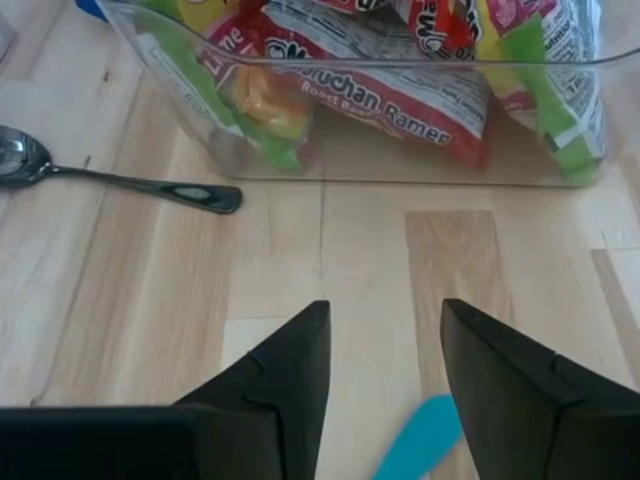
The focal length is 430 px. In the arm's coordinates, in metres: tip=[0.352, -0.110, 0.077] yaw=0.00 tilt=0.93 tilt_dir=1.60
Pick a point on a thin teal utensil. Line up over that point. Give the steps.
Thin teal utensil: at (432, 432)
Going straight down, the gripper lands at: (386, 401)
Gap right in the image ~ 0.018 m
Gap up in the image ~ -0.012 m
Image right, in the arm's axes = (cos(yaw), sin(yaw)) = (cos(0.00), sin(0.00)) = (1.000, 0.000)
Image up, in the arm's axes = (-sin(yaw), cos(yaw)) = (0.000, 1.000)
Move = gap right * image right + gap up * image up = 0.018 * (1.000, 0.000) + (-0.012) * (0.000, 1.000) = (0.018, -0.012) m
Target = tip + move = (0.352, -0.110) + (0.018, -0.012) = (0.370, -0.122) m
Length of the move = sqrt(0.018**2 + (-0.012)**2) = 0.022 m
Already lined up (within 0.02 m)? 0.022 >= 0.02, so no
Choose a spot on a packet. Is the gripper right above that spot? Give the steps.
Packet: at (420, 104)
Going straight down, the gripper lands at: (386, 401)
Gap right in the image ~ 0.020 m
Gap up in the image ~ 0.130 m
Image right, in the arm's axes = (cos(yaw), sin(yaw)) = (cos(0.00), sin(0.00)) = (1.000, 0.000)
Image up, in the arm's axes = (-sin(yaw), cos(yaw)) = (0.000, 1.000)
Move = gap right * image right + gap up * image up = 0.020 * (1.000, 0.000) + 0.130 * (0.000, 1.000) = (0.020, 0.130) m
Target = tip + move = (0.352, -0.110) + (0.020, 0.130) = (0.372, 0.020) m
Length of the move = sqrt(0.020**2 + 0.130**2) = 0.132 m
Lined up (within 0.02 m)? 0.132 >= 0.02, so no
